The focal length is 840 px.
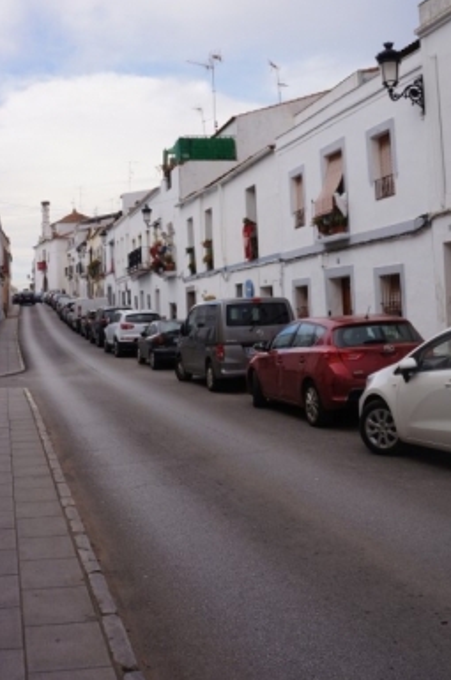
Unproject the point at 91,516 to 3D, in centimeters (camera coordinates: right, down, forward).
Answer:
(-116, 151, 722)

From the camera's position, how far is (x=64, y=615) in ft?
15.6

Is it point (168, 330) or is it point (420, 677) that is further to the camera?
point (168, 330)

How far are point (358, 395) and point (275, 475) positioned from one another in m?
2.95

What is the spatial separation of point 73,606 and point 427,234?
11.3m

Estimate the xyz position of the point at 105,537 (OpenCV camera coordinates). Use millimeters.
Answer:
(-936, 1530, 6536)

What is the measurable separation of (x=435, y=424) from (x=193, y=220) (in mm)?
24517

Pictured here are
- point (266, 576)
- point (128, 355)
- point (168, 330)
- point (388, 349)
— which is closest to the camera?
point (266, 576)

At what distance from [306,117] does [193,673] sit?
17.5 metres

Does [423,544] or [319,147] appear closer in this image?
[423,544]

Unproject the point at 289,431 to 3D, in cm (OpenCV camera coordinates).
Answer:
(86, 123, 1149)

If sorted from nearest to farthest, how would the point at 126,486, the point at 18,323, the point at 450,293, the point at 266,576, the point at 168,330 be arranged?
the point at 266,576
the point at 126,486
the point at 450,293
the point at 168,330
the point at 18,323

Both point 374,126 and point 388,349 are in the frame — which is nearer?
point 388,349

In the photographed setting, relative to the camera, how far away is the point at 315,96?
101 feet

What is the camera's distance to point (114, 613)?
4753 millimetres

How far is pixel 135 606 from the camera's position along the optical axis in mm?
5022

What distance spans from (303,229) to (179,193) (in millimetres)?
14285

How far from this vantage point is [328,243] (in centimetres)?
1871

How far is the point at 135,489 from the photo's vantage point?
817cm

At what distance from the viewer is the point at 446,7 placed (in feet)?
44.4

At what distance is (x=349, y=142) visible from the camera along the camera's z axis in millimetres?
17654

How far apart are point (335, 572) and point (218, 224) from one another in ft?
77.6

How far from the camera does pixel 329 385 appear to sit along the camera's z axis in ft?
36.6
